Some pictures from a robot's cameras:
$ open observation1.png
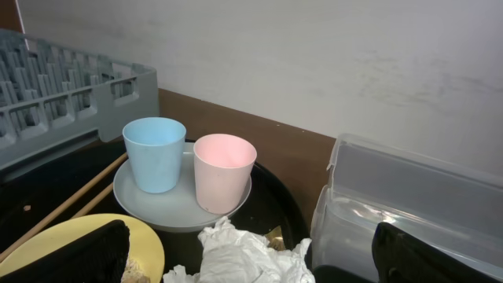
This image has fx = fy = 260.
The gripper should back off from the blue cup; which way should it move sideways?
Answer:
right
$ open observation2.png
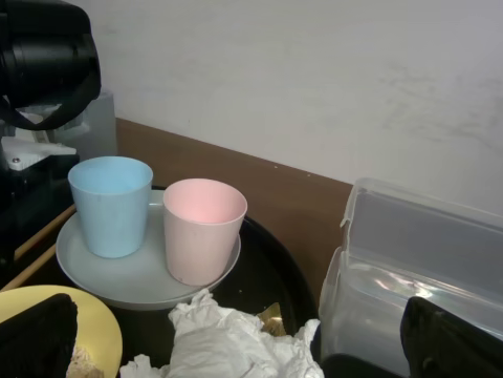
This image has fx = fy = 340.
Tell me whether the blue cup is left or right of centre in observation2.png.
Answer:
left
